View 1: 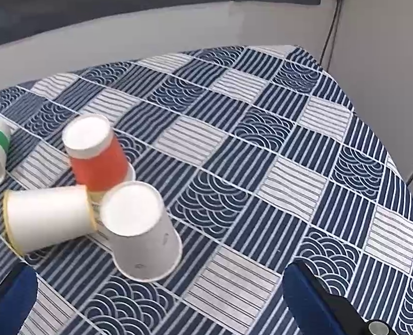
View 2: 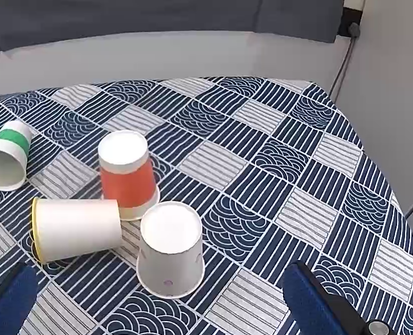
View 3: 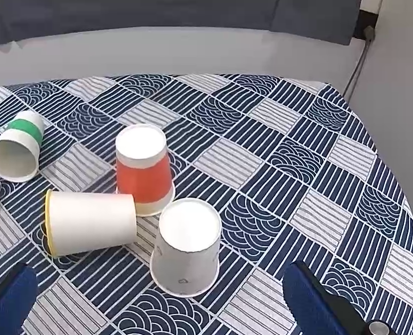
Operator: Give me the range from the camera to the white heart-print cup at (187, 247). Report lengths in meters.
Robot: 0.236
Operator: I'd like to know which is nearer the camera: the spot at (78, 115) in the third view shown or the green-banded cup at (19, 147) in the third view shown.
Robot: green-banded cup at (19, 147) in the third view shown
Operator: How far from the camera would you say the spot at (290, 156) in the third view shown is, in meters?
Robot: 0.442
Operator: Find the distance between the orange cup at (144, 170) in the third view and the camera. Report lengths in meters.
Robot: 0.304
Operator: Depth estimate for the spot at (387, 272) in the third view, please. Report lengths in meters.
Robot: 0.328
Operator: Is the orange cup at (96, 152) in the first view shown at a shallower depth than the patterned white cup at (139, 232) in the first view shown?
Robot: No.
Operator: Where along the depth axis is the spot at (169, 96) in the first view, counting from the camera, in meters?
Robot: 0.467
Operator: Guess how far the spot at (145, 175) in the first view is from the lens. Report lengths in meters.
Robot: 0.371
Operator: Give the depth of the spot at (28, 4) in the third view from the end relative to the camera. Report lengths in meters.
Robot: 0.566
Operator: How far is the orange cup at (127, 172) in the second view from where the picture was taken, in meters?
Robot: 0.304
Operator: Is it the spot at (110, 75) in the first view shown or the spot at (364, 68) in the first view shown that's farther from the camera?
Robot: spot at (364, 68) in the first view shown
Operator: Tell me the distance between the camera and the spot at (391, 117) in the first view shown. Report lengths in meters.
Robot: 0.631
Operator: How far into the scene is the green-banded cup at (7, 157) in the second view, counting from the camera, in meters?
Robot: 0.345
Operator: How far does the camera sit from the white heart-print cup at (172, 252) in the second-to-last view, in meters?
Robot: 0.238
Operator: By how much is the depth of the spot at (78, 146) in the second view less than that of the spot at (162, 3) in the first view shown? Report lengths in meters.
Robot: 0.230
